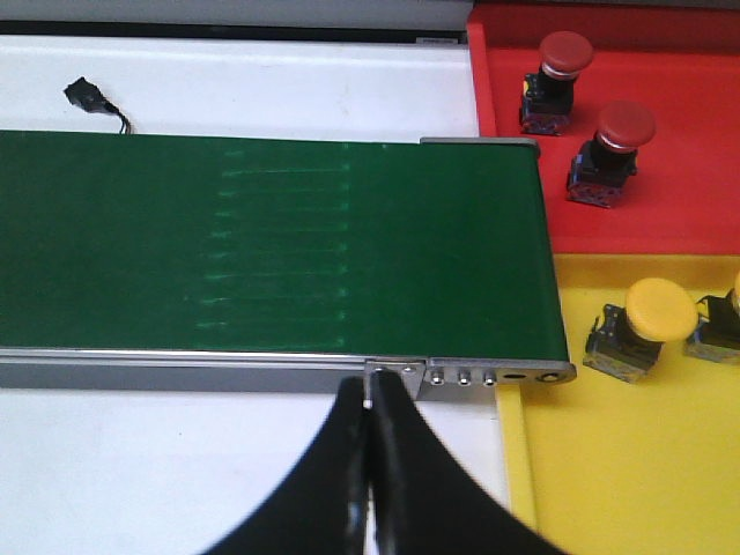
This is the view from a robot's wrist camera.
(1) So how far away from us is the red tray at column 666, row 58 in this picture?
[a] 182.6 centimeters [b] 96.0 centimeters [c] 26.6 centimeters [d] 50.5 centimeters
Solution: [d]
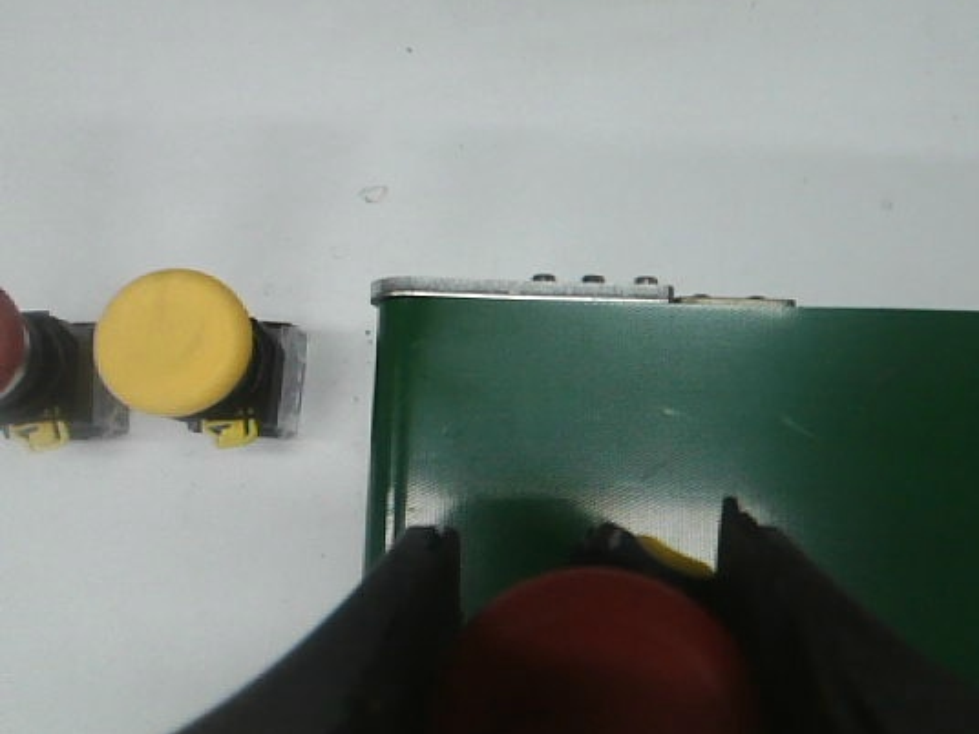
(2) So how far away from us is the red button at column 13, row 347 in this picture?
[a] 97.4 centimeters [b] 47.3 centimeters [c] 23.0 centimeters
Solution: [c]
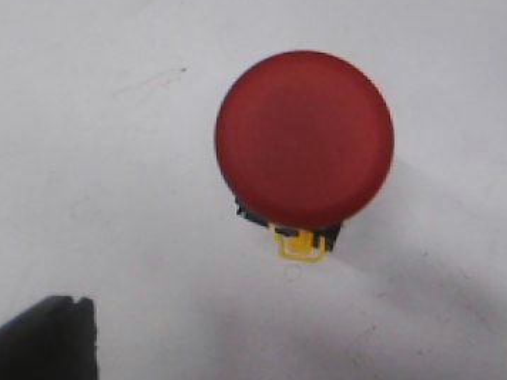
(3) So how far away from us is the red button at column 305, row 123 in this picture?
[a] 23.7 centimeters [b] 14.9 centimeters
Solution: [b]
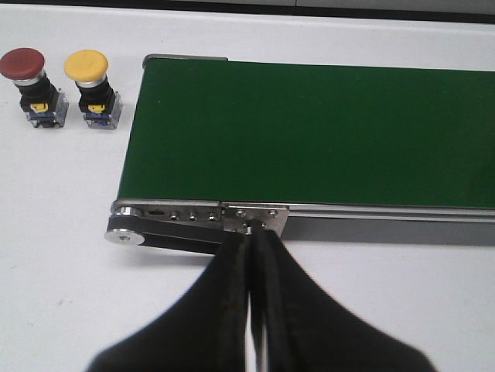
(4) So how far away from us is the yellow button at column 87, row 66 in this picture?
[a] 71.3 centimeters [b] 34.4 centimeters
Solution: [b]
